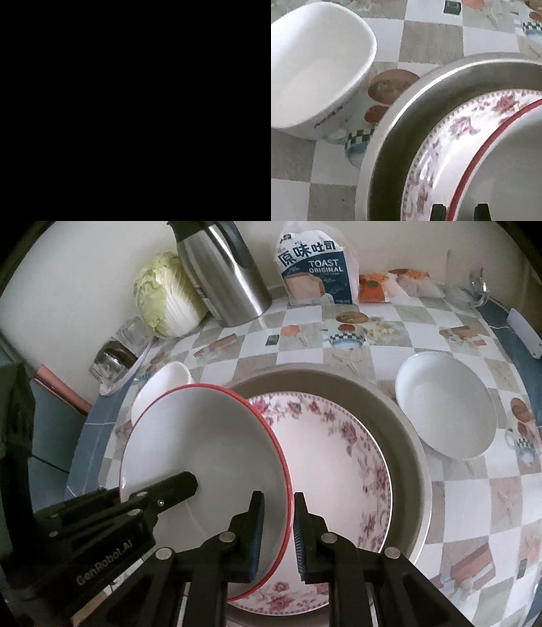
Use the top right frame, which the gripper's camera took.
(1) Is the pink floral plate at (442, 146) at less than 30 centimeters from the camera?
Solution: yes
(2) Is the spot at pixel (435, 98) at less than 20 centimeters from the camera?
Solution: yes
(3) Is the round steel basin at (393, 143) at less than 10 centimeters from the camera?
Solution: no
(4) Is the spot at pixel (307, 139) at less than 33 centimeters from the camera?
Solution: yes
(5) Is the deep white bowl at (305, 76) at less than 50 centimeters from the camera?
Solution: yes
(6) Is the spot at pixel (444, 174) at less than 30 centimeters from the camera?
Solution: yes
